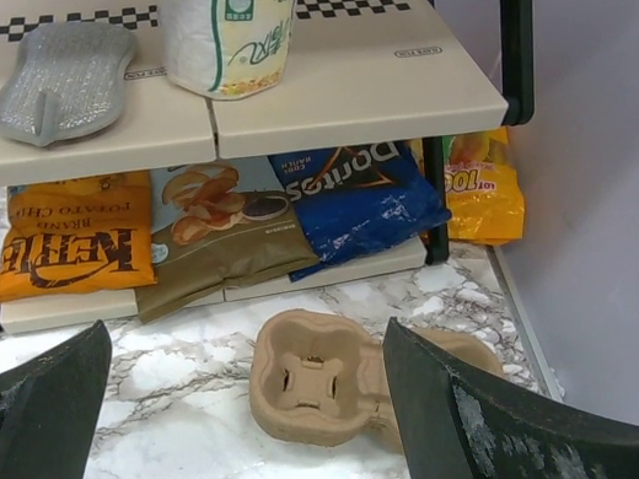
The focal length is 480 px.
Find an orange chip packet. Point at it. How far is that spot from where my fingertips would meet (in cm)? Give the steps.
Where the fingertips would meet: pixel (245, 339), depth ≈ 14.9 cm
Orange chip packet: pixel (78, 238), depth ≈ 49.7 cm
Forward = object depth - fingertip depth = 49.7 - 14.9 = 34.8 cm
Right of the fingertips ≈ -18.7 cm
Down from the fingertips ≈ -5.7 cm
Distance = √(forward² + right² + down²) = √(34.8² + (-18.7)² + (-5.7)²) = 39.9 cm
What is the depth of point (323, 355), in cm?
44.9
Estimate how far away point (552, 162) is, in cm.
53.6
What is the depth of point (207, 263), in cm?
50.1
